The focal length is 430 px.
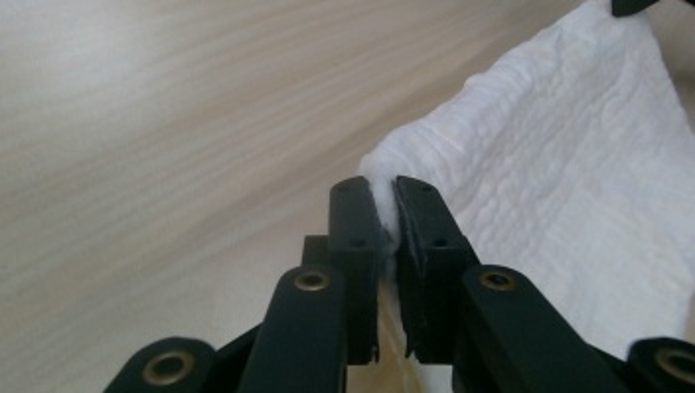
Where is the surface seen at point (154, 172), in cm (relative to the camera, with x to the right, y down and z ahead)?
(-7.8, -1.0, 17.2)

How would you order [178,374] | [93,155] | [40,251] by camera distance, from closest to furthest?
1. [178,374]
2. [40,251]
3. [93,155]

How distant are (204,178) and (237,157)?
0.02 metres

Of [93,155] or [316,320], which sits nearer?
[316,320]

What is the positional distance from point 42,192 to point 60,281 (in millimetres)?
38

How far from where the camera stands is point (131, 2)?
231mm

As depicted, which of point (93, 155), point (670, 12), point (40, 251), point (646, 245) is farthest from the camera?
point (670, 12)

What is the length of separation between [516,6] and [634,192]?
19.9 centimetres

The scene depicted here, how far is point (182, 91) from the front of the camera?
0.20 meters

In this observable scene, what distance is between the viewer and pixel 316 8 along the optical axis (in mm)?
273

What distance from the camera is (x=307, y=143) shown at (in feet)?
0.67

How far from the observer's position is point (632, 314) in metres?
0.18

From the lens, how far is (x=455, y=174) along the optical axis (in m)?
0.16

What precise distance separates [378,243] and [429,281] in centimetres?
1.2

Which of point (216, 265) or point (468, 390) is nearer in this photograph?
point (468, 390)

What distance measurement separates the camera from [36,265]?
141mm

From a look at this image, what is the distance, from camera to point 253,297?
15.3 centimetres

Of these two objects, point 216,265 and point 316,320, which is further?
point 216,265

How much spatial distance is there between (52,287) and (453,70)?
0.778ft

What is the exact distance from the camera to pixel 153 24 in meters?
0.23

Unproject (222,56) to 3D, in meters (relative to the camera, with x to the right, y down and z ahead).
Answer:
(-0.066, -0.074, 0.224)

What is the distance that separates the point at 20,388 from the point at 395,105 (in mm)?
196

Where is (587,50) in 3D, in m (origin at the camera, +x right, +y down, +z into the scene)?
(0.127, -0.077, 0.225)
